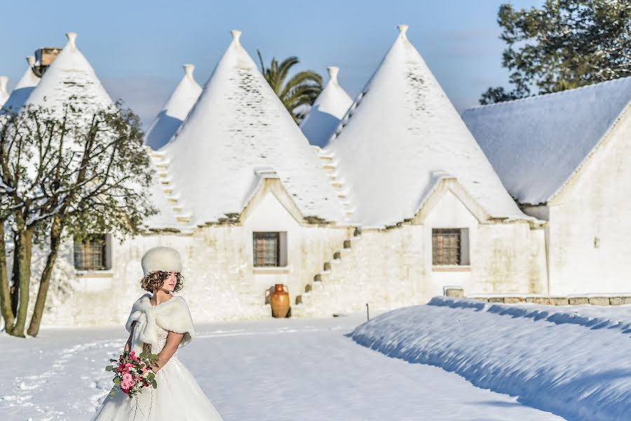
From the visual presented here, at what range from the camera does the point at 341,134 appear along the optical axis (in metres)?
32.2

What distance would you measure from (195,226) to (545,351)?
1484cm

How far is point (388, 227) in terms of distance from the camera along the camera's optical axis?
29.0 meters

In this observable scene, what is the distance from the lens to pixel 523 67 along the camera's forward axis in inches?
1919

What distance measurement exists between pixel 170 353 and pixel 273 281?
20.3 meters

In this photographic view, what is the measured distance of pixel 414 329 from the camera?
62.3 ft

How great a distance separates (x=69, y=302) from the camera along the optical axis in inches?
1032

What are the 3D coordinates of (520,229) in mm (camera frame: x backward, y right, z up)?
(-29875, 5226, -491)

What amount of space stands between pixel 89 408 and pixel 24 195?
1057 centimetres

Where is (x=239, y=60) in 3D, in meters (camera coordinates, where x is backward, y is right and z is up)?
(-31.64, -2.05, 4.04)

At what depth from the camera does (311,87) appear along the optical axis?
48.8 metres

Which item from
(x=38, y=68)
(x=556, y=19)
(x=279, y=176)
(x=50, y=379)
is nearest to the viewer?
(x=50, y=379)

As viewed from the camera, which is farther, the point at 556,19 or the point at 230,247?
the point at 556,19

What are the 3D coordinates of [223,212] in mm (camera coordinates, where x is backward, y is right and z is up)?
(-28078, -2208, -59)

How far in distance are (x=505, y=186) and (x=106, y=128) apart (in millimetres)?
11685

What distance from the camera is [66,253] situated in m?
26.3

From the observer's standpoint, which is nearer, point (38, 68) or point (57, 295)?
point (57, 295)

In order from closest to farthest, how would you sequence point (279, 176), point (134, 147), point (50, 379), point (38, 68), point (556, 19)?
point (50, 379), point (134, 147), point (279, 176), point (38, 68), point (556, 19)

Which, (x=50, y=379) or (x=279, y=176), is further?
(x=279, y=176)

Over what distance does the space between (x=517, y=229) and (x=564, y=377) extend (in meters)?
17.8

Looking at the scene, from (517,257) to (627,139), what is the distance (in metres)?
4.32

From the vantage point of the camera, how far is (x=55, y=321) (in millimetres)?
26062

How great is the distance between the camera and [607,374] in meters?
11.6
